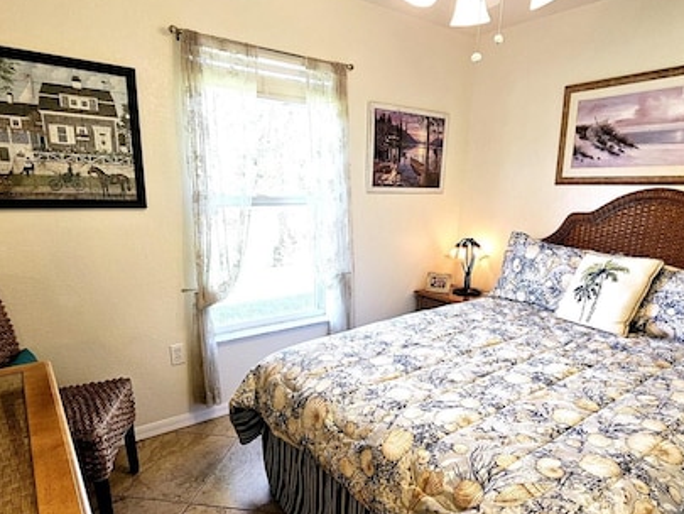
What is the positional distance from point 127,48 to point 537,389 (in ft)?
7.56

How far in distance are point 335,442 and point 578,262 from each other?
6.08 ft

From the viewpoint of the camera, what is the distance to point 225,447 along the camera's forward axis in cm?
234

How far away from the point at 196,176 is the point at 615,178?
239 centimetres

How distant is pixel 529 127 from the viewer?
3045 mm

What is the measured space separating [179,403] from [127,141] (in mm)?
1429

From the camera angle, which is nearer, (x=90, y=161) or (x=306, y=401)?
(x=306, y=401)

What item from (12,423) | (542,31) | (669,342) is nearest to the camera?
(12,423)

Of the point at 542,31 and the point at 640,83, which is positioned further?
the point at 542,31

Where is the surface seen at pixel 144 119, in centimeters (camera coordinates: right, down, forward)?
(-94, -65, 224)

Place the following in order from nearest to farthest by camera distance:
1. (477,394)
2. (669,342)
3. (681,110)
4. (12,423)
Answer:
1. (12,423)
2. (477,394)
3. (669,342)
4. (681,110)

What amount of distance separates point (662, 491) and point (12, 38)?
8.96 feet

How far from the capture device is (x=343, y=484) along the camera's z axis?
132 cm

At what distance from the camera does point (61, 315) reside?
2134 mm

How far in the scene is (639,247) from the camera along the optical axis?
2.44m

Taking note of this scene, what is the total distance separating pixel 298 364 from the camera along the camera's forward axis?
1.70 meters

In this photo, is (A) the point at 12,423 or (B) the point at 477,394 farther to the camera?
(B) the point at 477,394

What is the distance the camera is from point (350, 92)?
2859 mm

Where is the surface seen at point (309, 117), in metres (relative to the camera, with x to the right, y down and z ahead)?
(-0.18, -0.79, 2.66)

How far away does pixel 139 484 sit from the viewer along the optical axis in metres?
2.03

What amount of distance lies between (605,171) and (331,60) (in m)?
1.79

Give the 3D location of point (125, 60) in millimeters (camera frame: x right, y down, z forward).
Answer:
(-989, -891, 2182)

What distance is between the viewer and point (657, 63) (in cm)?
242
